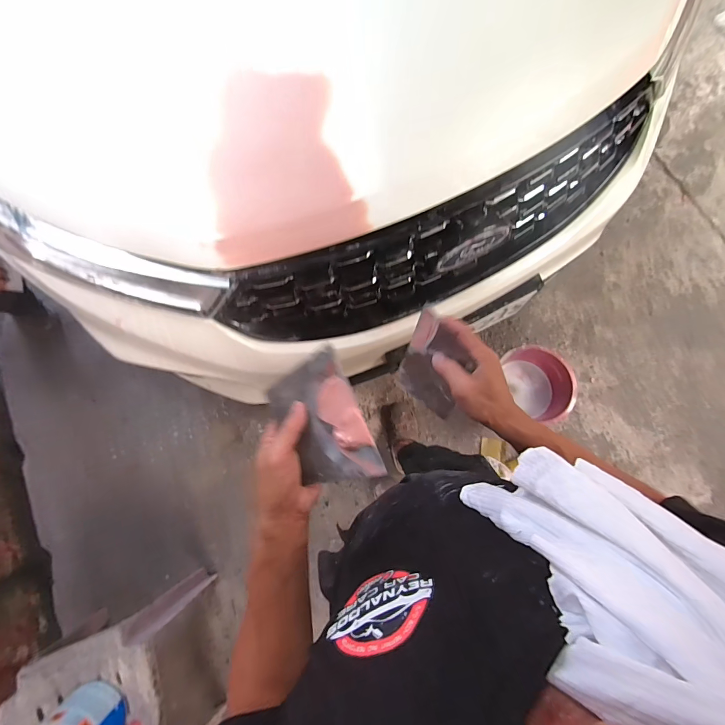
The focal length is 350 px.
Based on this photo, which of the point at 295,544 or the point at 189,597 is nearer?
the point at 295,544

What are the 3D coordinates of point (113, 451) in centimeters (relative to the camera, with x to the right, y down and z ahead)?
(-102.2, 36.5, 141.9)

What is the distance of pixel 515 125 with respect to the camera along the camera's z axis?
2.254 feet

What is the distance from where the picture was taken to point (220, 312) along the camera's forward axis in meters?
0.646

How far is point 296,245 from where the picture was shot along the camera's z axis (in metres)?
0.551

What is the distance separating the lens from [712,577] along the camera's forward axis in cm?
19.2

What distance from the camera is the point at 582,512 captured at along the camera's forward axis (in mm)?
247

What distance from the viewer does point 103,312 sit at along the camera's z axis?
2.254 ft

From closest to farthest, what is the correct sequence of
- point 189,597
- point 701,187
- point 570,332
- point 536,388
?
point 189,597 < point 536,388 < point 570,332 < point 701,187

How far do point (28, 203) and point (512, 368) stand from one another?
1380mm

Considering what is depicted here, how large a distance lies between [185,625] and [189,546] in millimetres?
262

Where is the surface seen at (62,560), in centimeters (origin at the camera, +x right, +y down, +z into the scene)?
(-115.3, 75.9, 132.9)

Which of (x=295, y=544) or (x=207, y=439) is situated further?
(x=207, y=439)

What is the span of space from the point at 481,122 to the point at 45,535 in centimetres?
197.3

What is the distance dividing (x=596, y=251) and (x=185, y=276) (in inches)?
67.65

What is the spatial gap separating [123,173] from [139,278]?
0.239 metres

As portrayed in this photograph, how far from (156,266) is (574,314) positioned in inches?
61.22

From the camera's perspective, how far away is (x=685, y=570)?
0.197 m

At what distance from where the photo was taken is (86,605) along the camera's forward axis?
1.313 m

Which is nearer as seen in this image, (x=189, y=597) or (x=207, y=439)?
(x=189, y=597)

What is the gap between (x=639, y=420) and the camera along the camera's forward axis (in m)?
1.430

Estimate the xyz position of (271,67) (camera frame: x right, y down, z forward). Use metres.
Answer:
(-0.199, -0.648, 0.759)

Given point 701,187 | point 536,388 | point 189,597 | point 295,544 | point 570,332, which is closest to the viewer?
point 295,544
